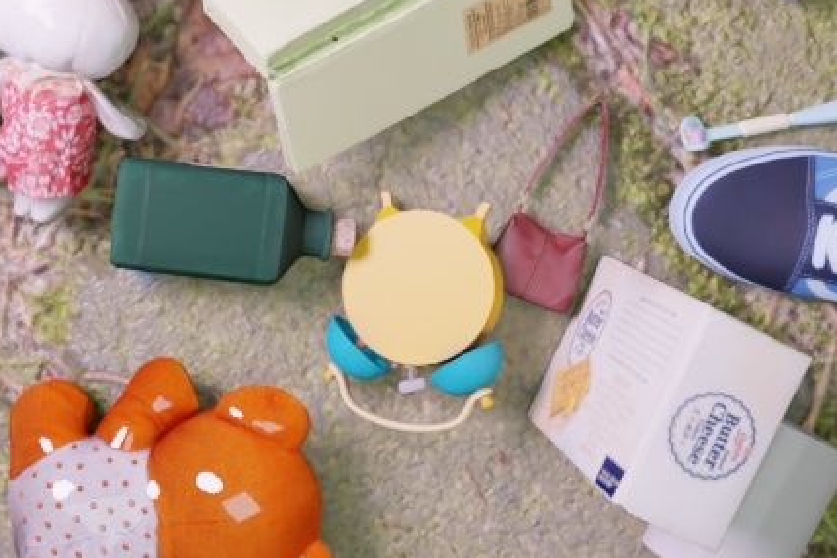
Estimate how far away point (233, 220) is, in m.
0.95
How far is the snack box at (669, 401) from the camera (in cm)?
92.1
